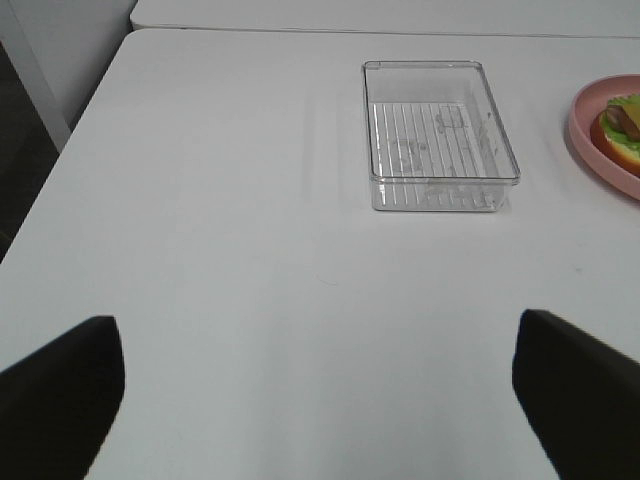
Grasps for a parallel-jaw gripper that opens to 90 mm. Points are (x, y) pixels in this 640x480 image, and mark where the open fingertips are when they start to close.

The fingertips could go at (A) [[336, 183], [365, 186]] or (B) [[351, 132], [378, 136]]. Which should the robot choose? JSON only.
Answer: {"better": "B", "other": "finger_hits_object"}

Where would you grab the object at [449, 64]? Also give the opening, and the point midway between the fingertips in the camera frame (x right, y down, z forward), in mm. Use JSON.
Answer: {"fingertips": [[463, 136], [512, 134]], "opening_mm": 51, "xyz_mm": [178, -87, 520]}

